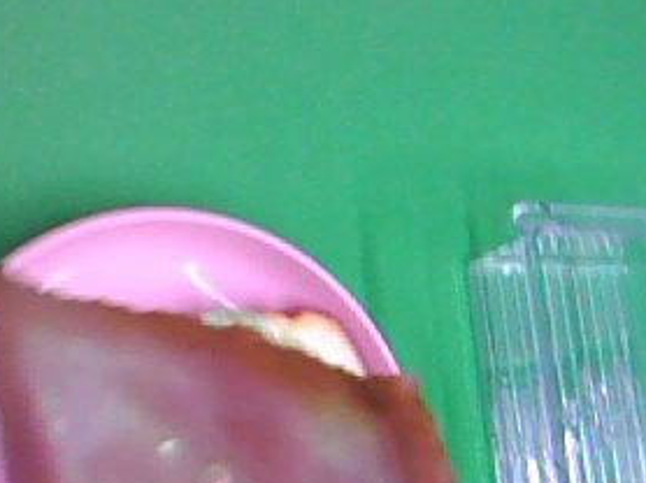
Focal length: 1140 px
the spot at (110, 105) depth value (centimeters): 45.0
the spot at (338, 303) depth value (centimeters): 45.5
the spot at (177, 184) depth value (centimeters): 45.9
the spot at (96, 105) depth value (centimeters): 44.6
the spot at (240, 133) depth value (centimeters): 48.3
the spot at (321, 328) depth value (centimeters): 45.1
